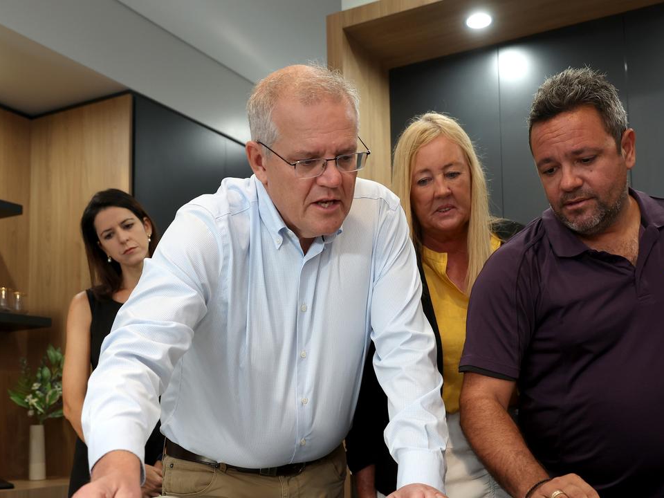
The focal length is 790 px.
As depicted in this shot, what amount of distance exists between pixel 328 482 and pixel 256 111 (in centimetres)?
73

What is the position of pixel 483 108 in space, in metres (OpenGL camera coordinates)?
(0.72, 0.67, -3.73)

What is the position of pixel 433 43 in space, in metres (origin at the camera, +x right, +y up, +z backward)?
(0.48, 0.97, -3.69)

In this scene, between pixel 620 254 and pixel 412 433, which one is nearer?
pixel 412 433

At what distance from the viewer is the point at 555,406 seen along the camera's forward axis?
1417 millimetres

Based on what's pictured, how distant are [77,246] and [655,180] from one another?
3.08m

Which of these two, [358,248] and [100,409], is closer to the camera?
[100,409]

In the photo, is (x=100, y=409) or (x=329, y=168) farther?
(x=329, y=168)

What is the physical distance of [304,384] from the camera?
56.2 inches

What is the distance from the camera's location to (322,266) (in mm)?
1486

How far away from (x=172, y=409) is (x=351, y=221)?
1.62ft

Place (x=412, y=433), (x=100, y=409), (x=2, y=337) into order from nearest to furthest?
(x=100, y=409), (x=412, y=433), (x=2, y=337)

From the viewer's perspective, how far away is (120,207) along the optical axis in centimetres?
266

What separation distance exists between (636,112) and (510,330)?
2.37 m

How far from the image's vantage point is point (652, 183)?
132 inches

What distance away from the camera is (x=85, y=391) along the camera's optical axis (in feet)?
8.23

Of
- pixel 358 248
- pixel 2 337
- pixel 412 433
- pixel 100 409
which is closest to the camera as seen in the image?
pixel 100 409

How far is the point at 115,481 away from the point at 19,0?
3.45 meters

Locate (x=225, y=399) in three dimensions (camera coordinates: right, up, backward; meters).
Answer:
(-0.19, -0.27, -1.43)

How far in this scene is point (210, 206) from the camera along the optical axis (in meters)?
1.43

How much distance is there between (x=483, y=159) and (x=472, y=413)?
2449 mm

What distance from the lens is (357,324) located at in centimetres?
147

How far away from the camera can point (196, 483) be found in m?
1.47
